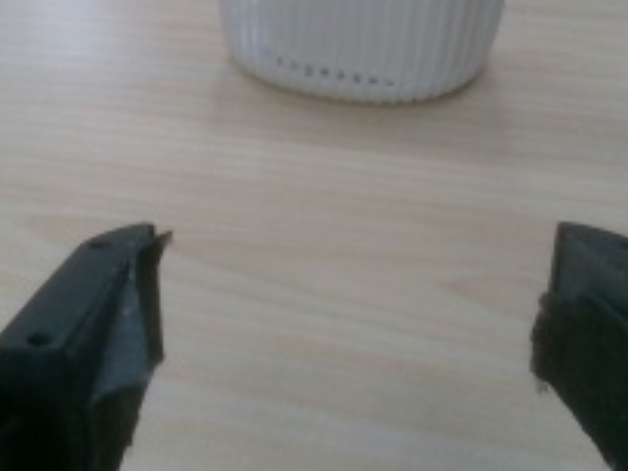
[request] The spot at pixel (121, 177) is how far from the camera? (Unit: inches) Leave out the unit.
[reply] 9.9
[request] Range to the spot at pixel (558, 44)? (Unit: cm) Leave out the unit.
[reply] 33.1
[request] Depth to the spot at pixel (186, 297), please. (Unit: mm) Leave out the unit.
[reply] 205
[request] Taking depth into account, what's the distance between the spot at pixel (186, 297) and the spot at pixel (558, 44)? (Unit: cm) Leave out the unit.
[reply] 23.2
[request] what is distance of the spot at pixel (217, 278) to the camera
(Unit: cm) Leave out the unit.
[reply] 21.1
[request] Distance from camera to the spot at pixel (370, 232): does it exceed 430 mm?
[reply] No.
